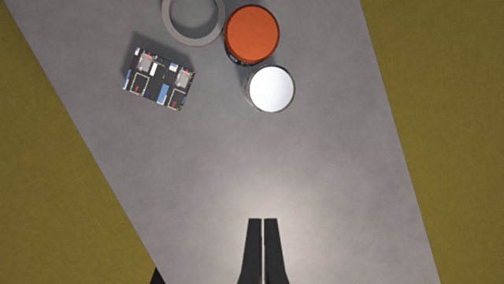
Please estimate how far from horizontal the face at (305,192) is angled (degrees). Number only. 0
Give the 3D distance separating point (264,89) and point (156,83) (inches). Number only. 7
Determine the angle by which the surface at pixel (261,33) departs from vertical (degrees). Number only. 90
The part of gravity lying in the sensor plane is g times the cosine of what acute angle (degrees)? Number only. 77
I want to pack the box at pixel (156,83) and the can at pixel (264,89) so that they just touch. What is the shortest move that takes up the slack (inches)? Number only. 3
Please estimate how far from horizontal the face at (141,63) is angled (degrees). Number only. 0
